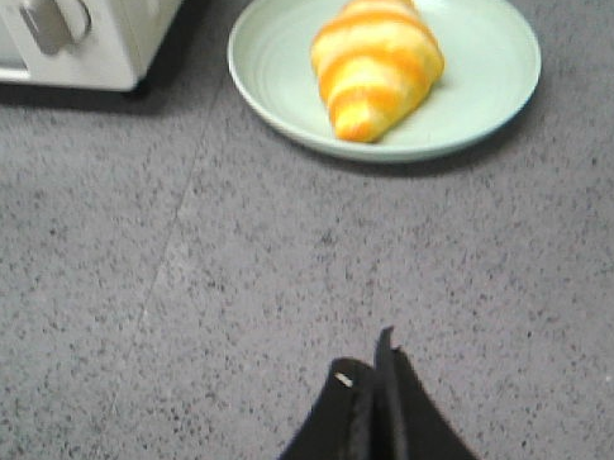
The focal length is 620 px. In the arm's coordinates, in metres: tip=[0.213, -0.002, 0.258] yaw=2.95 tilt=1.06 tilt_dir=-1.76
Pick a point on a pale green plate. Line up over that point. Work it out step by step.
Pale green plate: at (488, 44)
Going straight down, the gripper lands: below the image
Gap right in the image ≈ 0.082 m
Gap up in the image ≈ 0.321 m
Image right, in the arm's axes = (cos(yaw), sin(yaw)) = (cos(2.95), sin(2.95)) = (-0.982, 0.190)
Image up, in the arm's axes = (-sin(yaw), cos(yaw)) = (-0.190, -0.982)
Move = gap right * image right + gap up * image up = 0.082 * (-0.982, 0.190) + 0.321 * (-0.190, -0.982) = (-0.142, -0.300) m
Target = tip + move = (0.213, -0.002) + (-0.142, -0.300) = (0.071, -0.302) m
Length of the move = sqrt((-0.142)^2 + (-0.300)^2) = 0.332 m
Lined up before the move (within 0.02 m)? 0.332 >= 0.02, so no
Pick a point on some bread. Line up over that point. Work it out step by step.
Bread: at (376, 57)
Going straight down, the gripper lands: below the image
Gap right in the image ≈ 0.006 m
Gap up in the image ≈ 0.260 m
Image right, in the arm's axes = (cos(yaw), sin(yaw)) = (cos(2.95), sin(2.95)) = (-0.982, 0.190)
Image up, in the arm's axes = (-sin(yaw), cos(yaw)) = (-0.190, -0.982)
Move = gap right * image right + gap up * image up = 0.006 * (-0.982, 0.190) + 0.260 * (-0.190, -0.982) = (-0.055, -0.254) m
Target = tip + move = (0.213, -0.002) + (-0.055, -0.254) = (0.158, -0.256) m
Length of the move = sqrt((-0.055)^2 + (-0.254)^2) = 0.260 m
Lined up before the move (within 0.02 m)? 0.260 >= 0.02, so no
